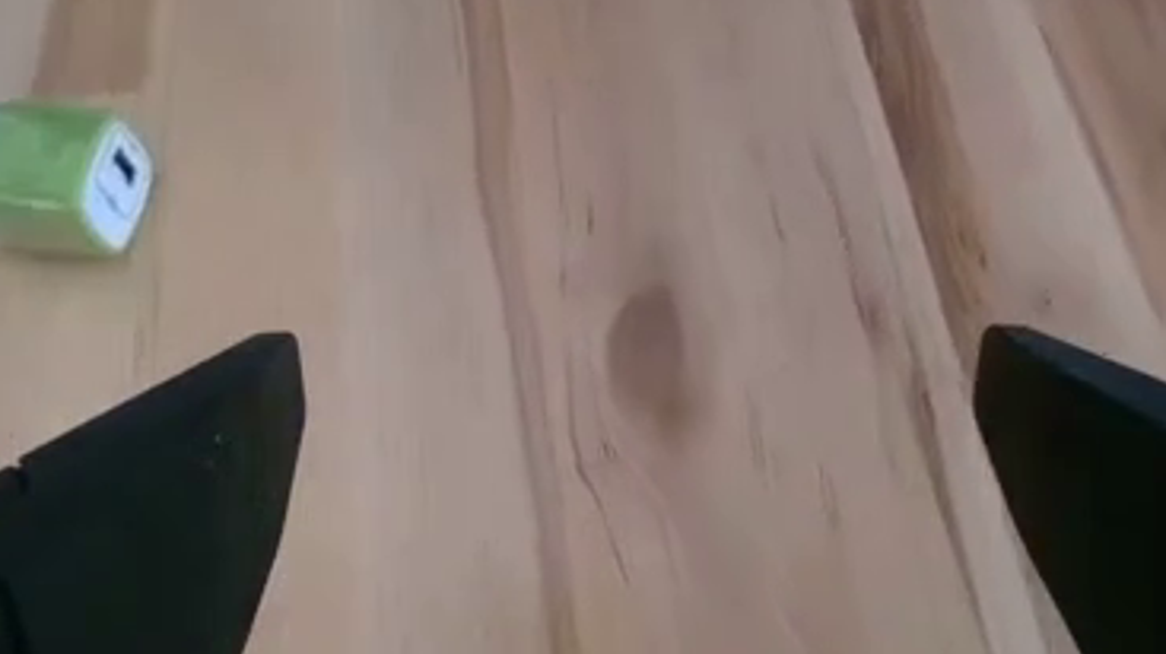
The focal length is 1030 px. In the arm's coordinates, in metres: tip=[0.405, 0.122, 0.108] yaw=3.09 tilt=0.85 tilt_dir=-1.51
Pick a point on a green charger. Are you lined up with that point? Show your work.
Green charger: at (39, 163)
Where the gripper would land if lowered straight down: (688, 539)
Gap right in the image: about -0.136 m
Gap up in the image: about 0.075 m
Image right, in the arm's axes = (cos(yaw), sin(yaw)) = (cos(3.09), sin(3.09)) = (-0.999, 0.052)
Image up, in the arm's axes = (-sin(yaw), cos(yaw)) = (-0.052, -0.999)
Move = gap right * image right + gap up * image up = -0.136 * (-0.999, 0.052) + 0.075 * (-0.052, -0.999) = (0.132, -0.082) m
New position = tip + move = (0.405, 0.122) + (0.132, -0.082) = (0.537, 0.040) m
Length of the move = sqrt(0.132^2 + (-0.082)^2) = 0.155 m
Lined up (within 0.02 m)? 0.155 >= 0.02, so no
